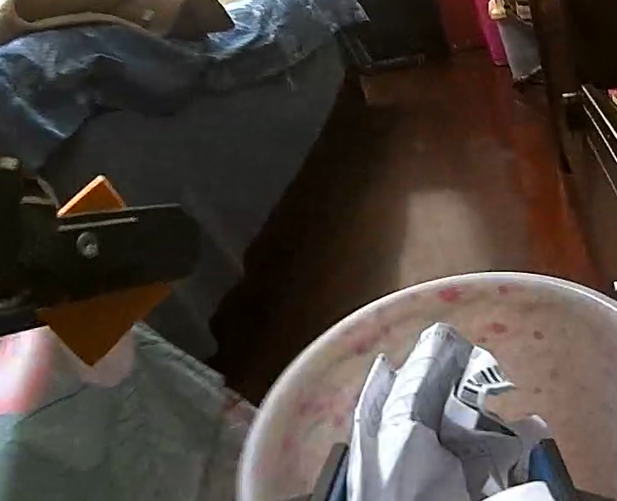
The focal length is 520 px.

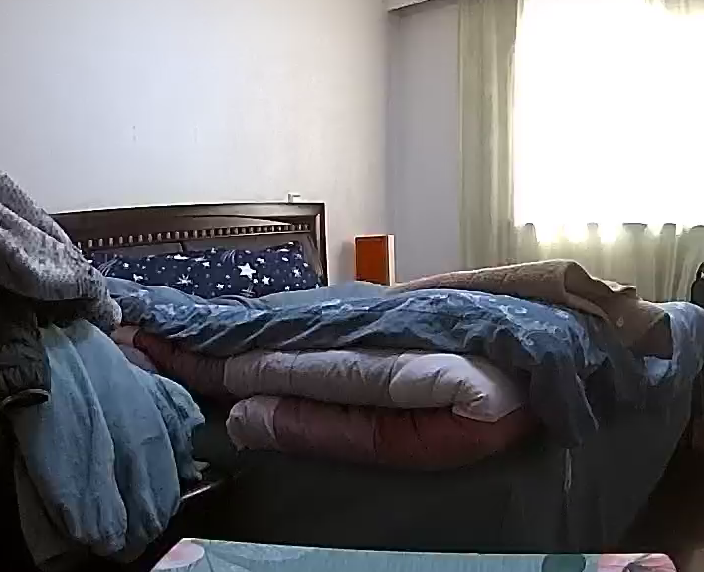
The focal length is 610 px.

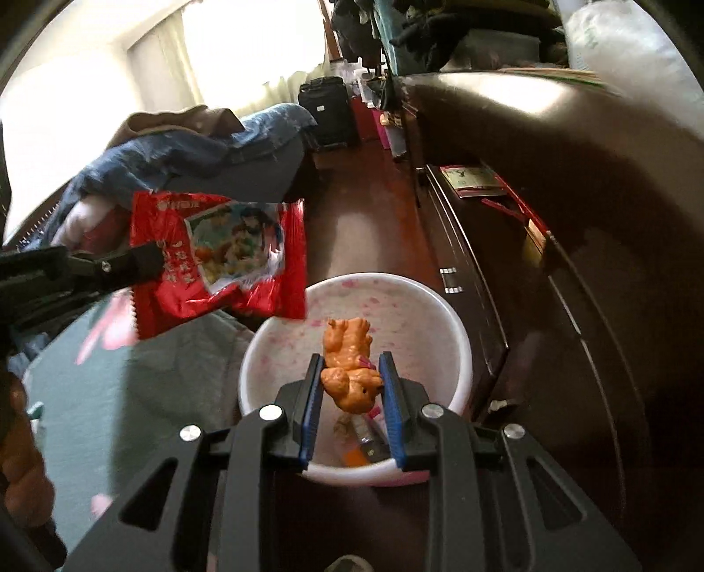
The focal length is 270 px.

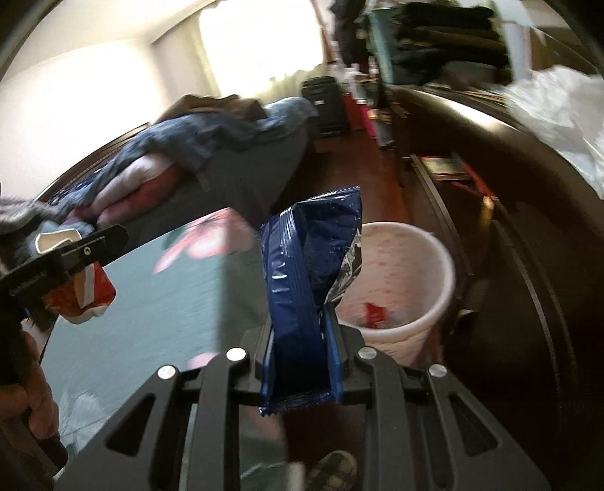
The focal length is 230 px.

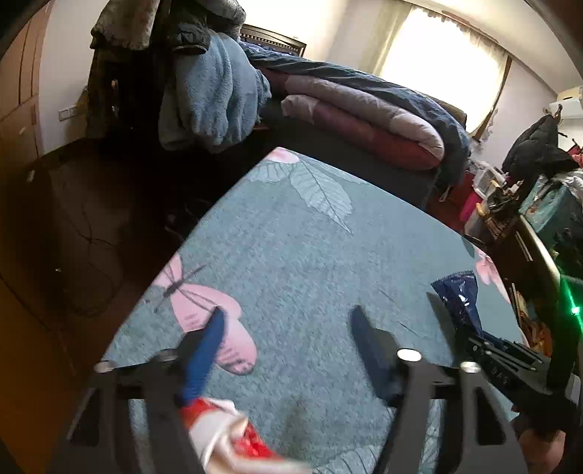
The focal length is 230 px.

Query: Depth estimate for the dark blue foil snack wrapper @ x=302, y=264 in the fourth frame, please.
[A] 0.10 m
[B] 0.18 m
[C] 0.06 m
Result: A
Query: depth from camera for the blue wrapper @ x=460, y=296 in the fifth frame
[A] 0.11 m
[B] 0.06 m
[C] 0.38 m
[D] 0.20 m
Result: D
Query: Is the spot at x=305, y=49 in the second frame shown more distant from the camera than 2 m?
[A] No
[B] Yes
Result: B
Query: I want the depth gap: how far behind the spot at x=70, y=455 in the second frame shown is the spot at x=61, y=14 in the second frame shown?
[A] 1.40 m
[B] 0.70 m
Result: A
